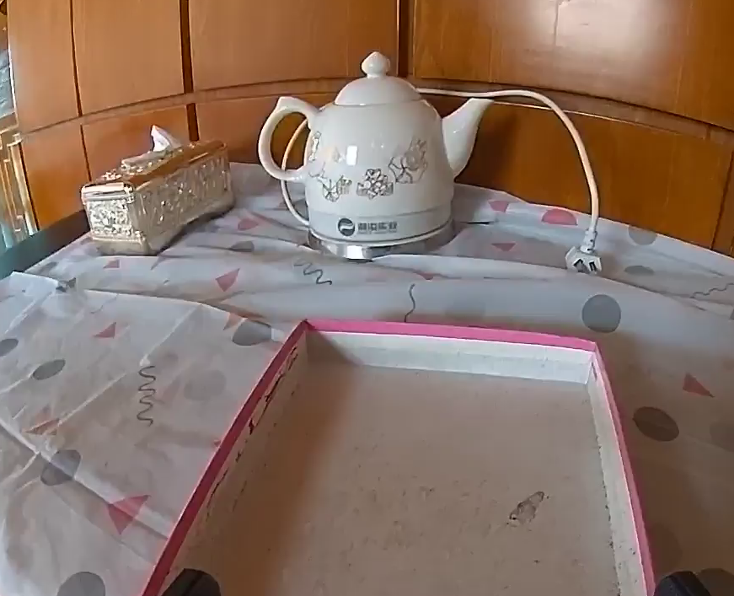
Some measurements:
Input: What's the depth of pixel 363,179 in this frame? Use mm.
Output: 455
Input: Of pixel 564,16 and pixel 95,408, which one is farther from the camera?
Output: pixel 564,16
Input: Which has the larger depth value, pixel 203,207 or pixel 595,120?
Output: pixel 203,207
Input: Not the pixel distance, the real one: how far is pixel 95,408 from pixel 363,179? Use mm.
Output: 286
Input: Along the viewing direction, how far away is pixel 245,342? Use mm.
Output: 363
Input: Where along the depth axis is pixel 695,435, counting from the camera? Use mm.
Output: 251
